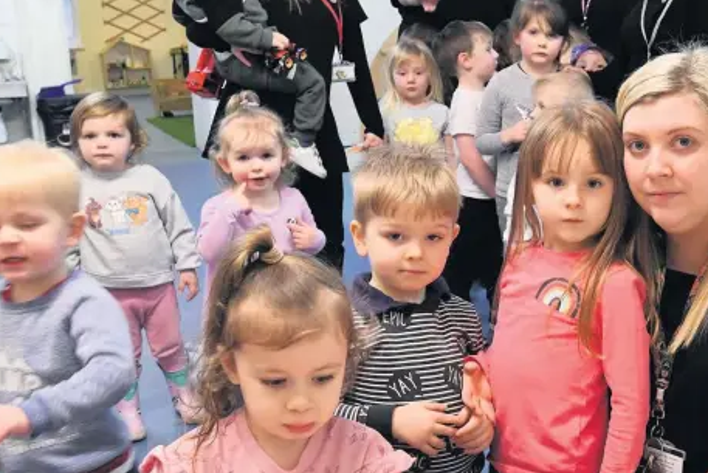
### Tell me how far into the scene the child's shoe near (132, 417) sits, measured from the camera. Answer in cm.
321.7

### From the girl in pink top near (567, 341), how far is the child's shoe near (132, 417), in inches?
53.7

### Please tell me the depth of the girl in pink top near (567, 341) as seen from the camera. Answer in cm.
223.7

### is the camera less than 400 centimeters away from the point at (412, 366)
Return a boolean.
true

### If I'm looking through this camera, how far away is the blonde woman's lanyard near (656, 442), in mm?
2240

